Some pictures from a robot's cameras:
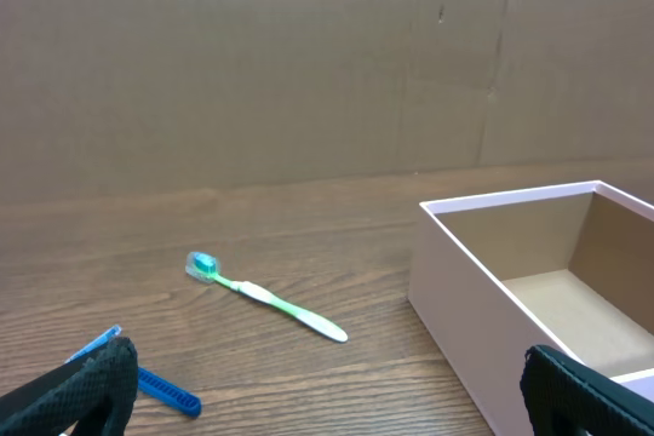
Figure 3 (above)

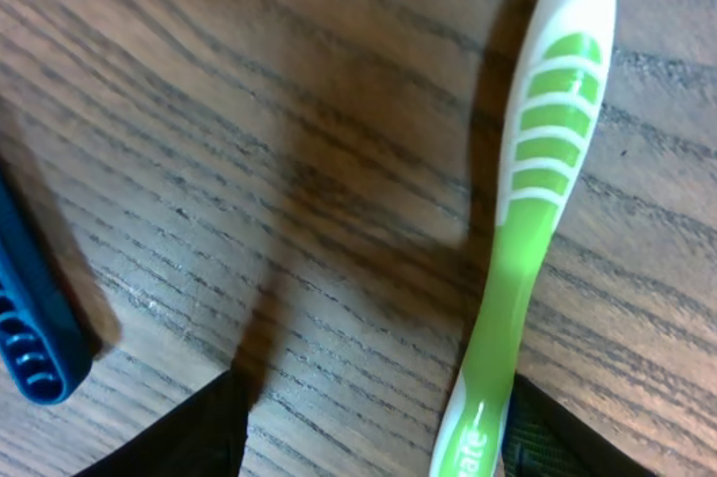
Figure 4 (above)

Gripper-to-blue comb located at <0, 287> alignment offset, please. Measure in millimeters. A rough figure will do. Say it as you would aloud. left by sixty-seven millimetres, then up by twenty-nine millimetres
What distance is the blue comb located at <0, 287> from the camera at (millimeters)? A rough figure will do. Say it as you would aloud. seventy-nine millimetres
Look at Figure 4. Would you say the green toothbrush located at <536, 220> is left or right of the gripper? right
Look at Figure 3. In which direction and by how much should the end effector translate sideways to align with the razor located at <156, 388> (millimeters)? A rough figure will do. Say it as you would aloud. left by one hundred twenty-seven millimetres
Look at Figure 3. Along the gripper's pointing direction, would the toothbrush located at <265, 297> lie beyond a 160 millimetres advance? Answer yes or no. yes
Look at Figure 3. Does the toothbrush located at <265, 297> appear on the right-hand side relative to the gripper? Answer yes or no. no
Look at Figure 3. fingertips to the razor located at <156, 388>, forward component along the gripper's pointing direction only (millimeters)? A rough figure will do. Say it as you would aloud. one hundred twenty-eight millimetres
